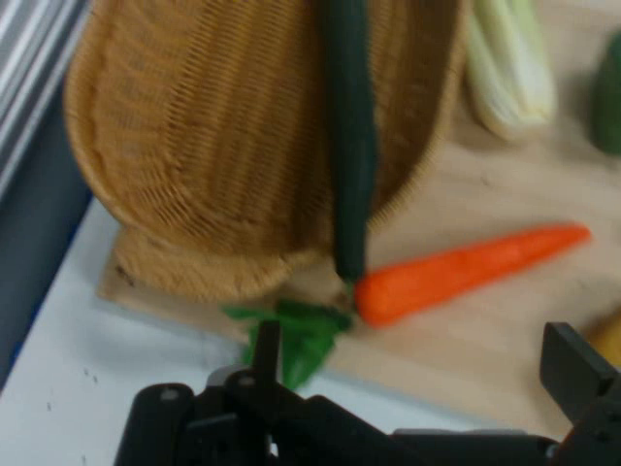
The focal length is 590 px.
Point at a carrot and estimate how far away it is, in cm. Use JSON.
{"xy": [400, 290], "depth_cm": 38.9}
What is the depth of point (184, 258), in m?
0.381
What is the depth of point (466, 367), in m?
0.405
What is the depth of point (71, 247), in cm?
46.9
